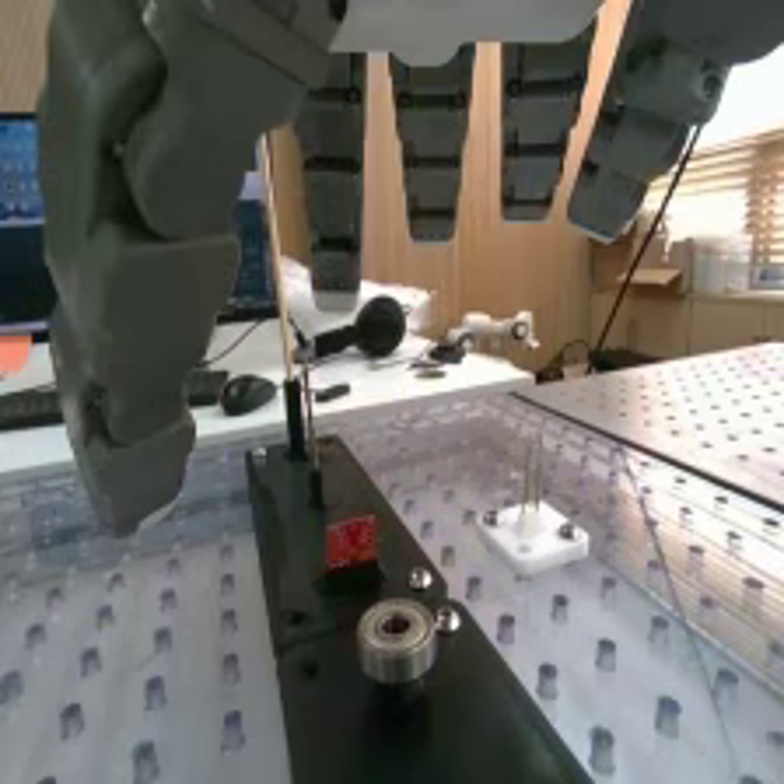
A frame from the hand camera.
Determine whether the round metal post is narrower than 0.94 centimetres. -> No.
